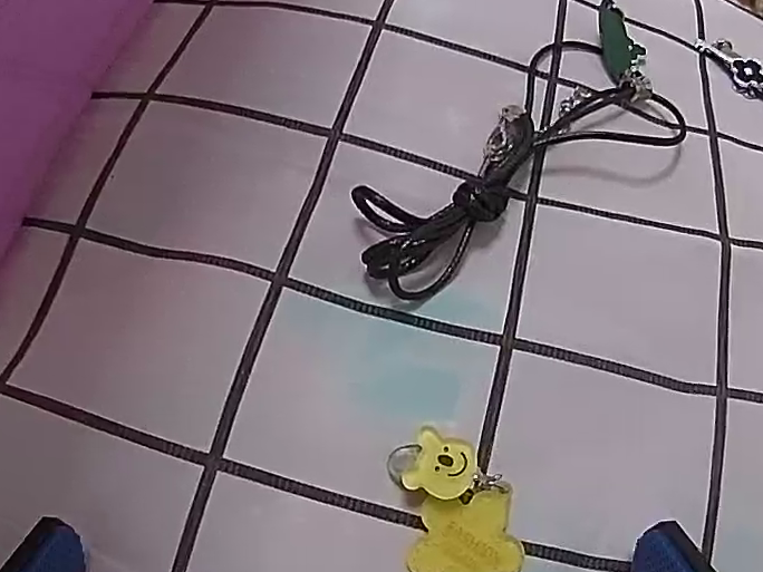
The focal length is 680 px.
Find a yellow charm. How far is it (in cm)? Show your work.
Pixel: (467, 545)
Opposite edges: (407, 562), (513, 539)
Size in the image = √((513 − 407)² + (562 − 539)²) = 108 px
True size ≈ 1.9 cm
Depth = focal length × true size ÷ size in the image = 680 × 1.9 ÷ 108 = 12.0 cm
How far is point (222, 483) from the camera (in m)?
0.117
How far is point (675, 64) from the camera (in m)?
0.171
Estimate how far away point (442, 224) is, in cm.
13.7
